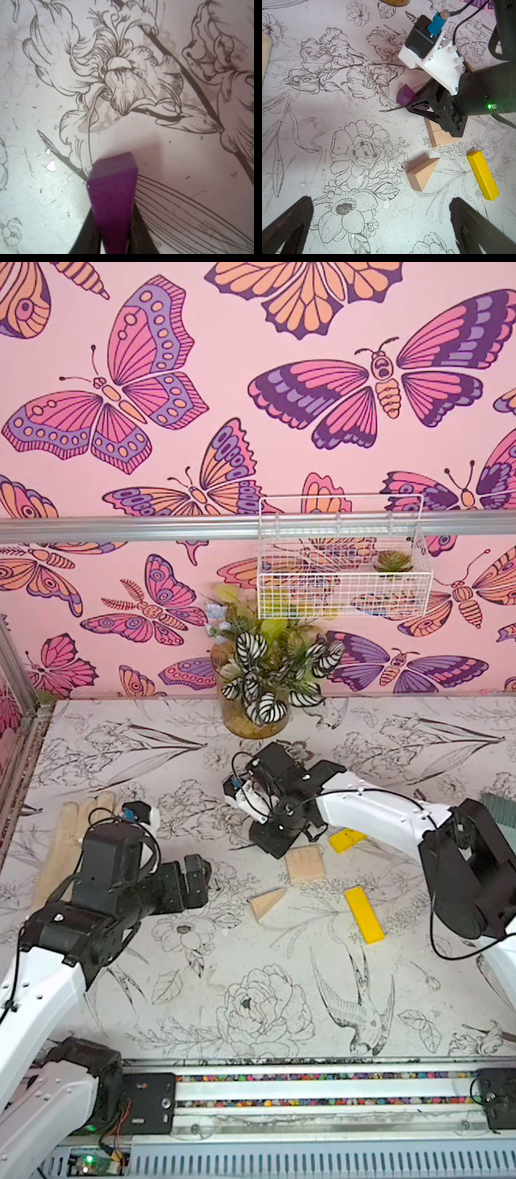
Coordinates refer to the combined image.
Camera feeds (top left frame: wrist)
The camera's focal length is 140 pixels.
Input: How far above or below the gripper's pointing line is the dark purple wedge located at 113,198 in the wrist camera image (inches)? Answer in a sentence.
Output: In the wrist camera image, the vertical offset of the dark purple wedge located at 113,198 from the gripper's pointing line is 1 in up.
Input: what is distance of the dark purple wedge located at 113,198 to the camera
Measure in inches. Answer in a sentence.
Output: In camera coordinates, the dark purple wedge located at 113,198 has a depth of 3 in.
